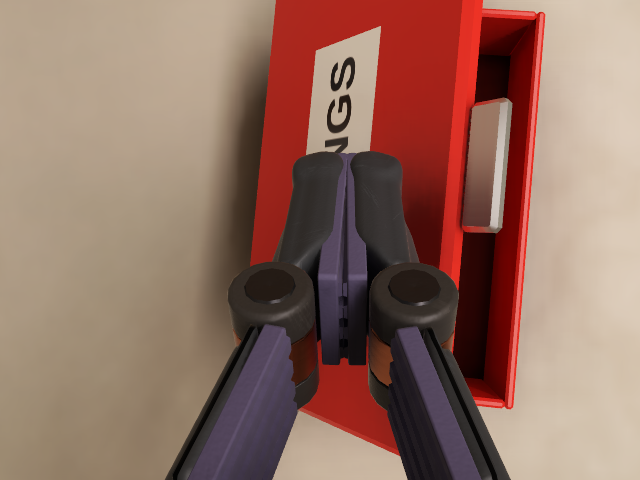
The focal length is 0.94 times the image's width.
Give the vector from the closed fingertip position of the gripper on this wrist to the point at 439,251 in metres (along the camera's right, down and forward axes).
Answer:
(0.022, 0.005, 0.002)

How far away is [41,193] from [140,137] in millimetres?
51

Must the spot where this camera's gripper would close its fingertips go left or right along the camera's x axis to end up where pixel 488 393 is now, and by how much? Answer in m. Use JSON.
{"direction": "right", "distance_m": 0.055}

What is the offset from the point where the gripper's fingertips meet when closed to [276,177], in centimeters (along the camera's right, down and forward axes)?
(-2.0, -1.8, 6.3)

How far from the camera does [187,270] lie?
0.260 metres

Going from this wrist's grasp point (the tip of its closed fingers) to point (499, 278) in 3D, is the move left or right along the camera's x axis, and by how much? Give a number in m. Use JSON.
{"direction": "right", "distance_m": 0.064}

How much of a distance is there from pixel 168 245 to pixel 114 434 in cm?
8.5

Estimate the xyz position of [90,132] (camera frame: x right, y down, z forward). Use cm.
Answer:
(-10.1, -4.8, 26.6)

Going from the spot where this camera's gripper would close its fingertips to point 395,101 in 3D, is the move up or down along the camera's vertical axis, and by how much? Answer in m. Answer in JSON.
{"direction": "up", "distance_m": 0.033}

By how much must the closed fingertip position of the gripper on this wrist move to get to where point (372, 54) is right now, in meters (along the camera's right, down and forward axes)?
(0.008, -0.048, 0.028)

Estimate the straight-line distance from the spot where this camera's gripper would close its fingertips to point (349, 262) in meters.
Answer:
0.029

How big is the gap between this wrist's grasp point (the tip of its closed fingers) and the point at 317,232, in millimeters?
23

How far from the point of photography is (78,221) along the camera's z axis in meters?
0.264

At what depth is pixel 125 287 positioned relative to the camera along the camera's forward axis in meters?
0.262

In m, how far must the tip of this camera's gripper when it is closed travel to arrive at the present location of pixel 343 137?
0.044

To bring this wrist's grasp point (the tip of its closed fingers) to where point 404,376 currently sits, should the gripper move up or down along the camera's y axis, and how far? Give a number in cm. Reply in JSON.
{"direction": "down", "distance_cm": 2.3}

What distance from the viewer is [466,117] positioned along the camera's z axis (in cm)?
13.9

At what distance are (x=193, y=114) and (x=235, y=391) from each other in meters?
0.197

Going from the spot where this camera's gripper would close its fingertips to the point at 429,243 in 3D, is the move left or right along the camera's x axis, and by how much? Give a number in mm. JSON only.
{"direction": "right", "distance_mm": 20}

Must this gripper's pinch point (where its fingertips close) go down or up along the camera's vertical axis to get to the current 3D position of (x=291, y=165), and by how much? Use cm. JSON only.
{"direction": "up", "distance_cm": 2.1}
